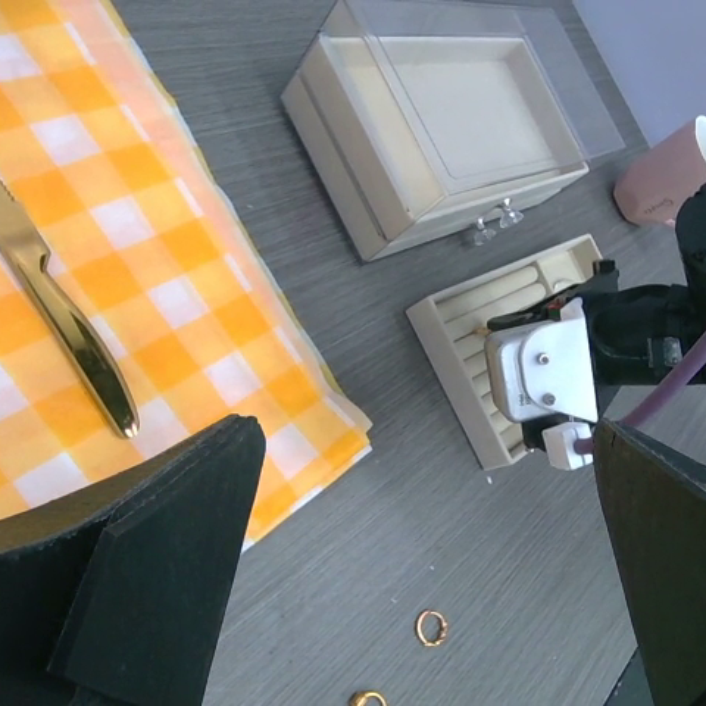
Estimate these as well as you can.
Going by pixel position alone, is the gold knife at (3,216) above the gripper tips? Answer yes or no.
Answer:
Yes
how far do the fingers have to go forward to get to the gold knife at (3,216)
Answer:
15.4 cm
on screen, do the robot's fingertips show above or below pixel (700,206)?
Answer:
Below
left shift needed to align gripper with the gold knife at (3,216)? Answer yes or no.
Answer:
Yes
